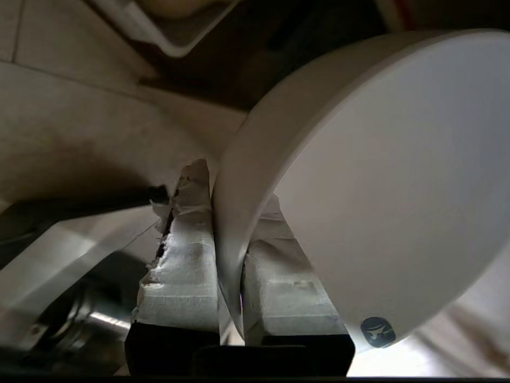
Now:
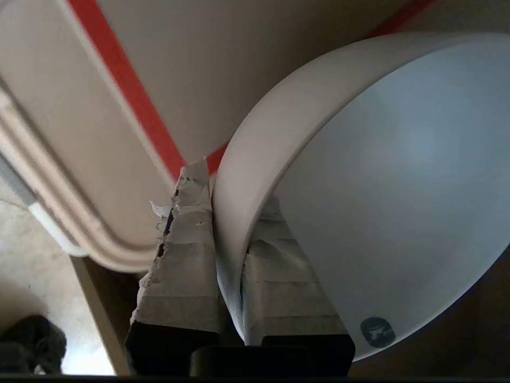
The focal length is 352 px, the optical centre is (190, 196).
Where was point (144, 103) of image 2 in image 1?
out of view
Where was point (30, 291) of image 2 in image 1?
[132, 170]
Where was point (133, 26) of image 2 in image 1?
out of view
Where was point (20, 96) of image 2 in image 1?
out of view
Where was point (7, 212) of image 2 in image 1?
[93, 95]
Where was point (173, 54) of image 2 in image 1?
out of view
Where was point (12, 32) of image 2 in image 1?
out of view
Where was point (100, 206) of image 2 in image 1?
out of view
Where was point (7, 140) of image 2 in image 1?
out of view
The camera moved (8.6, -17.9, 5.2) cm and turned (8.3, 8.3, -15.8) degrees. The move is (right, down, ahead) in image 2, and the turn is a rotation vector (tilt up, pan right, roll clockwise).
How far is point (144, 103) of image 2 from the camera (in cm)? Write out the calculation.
Match in image 1: out of view, so can't triangulate
Depth by eye ~ 14.2 cm
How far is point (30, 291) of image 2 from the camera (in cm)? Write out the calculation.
Match in image 1: (132, 170)
Lens distortion: small
With the camera's turn undone = (132, 170) rotated by (-8.3, -8.3, 15.8) degrees = (81, 198)
Shift in y = 198 - 291 = -93 px
Pixels from centre = 198 - 196 = 2 px
Depth = (focal length * move down - pixels from centre * move ahead) / shift = (352 * (-17.9) - 2 * 5.2) / (-93) = (-6300.8 - 10.4) / (-93) = -6311.2 / (-93) = 67.9 cm
